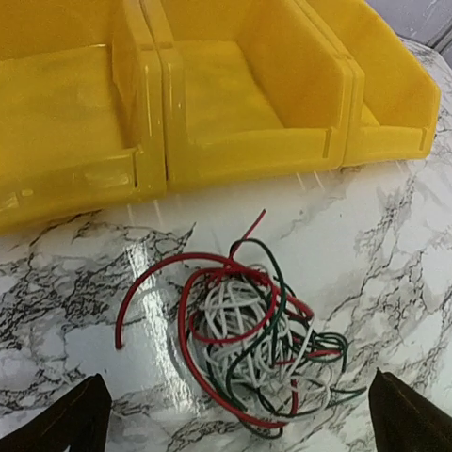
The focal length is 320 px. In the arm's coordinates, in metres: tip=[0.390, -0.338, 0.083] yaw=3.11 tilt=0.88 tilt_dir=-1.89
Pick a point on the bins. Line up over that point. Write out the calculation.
Bins: pixel (240, 155)
Where the gripper would land: (198, 383)
Offset right in the image ≈ 0.013 m
Offset up in the image ≈ 0.118 m
Image right, in the arm's axes = (cos(yaw), sin(yaw)) = (cos(3.11), sin(3.11)) = (-1.000, 0.032)
Image up, in the arm's axes = (-sin(yaw), cos(yaw)) = (-0.032, -1.000)
Move = offset right × image right + offset up × image up = 0.013 × (-1.000, 0.032) + 0.118 × (-0.032, -1.000) = (-0.017, -0.118) m
Goal = tip + move = (0.390, -0.338) + (-0.017, -0.118) = (0.373, -0.456) m
Length of the move = √((-0.017)² + (-0.118)²) = 0.119 m
Lined up before moving (within 0.02 m)? 0.119 ≥ 0.02, so no
